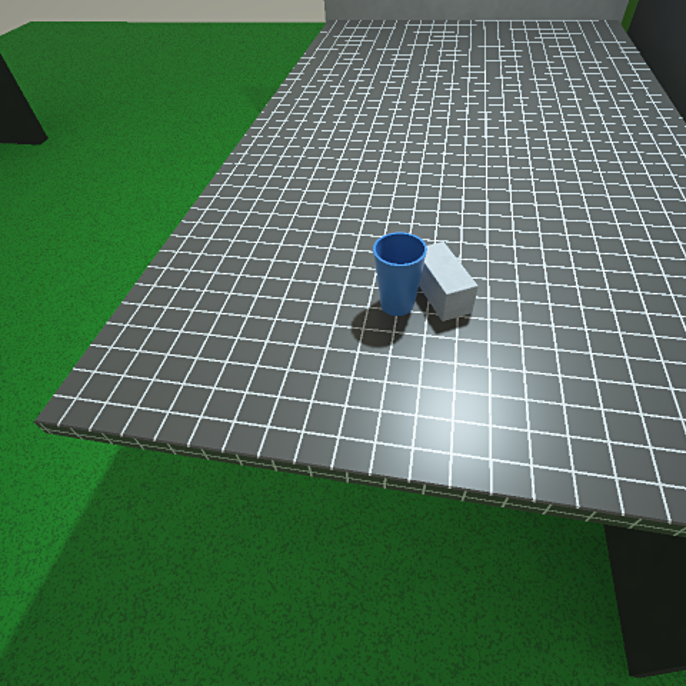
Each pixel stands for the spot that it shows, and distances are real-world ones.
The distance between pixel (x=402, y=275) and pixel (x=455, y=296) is 77 mm.
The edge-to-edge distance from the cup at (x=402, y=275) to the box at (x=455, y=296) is 14 mm.
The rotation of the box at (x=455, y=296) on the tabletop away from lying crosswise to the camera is 72°.
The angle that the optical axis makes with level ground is 49°.
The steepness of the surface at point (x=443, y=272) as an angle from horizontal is 1°.
